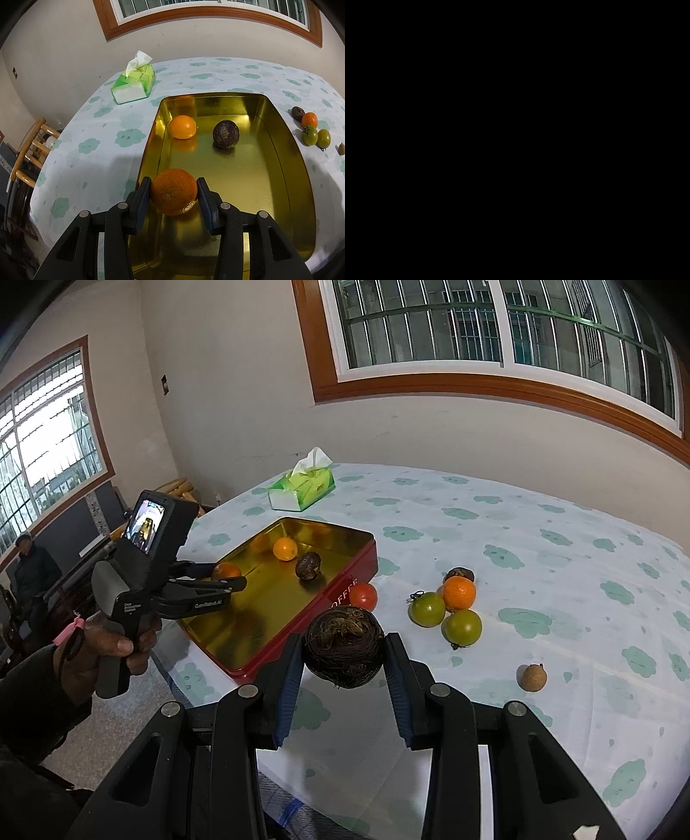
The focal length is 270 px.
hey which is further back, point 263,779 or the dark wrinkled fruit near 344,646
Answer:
Farther: point 263,779
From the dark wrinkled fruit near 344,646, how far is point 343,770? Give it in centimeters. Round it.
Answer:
Roughly 13 centimetres.
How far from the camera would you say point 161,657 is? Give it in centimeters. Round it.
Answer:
Estimated at 28 centimetres.
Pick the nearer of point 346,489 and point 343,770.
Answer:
Looks like point 343,770.
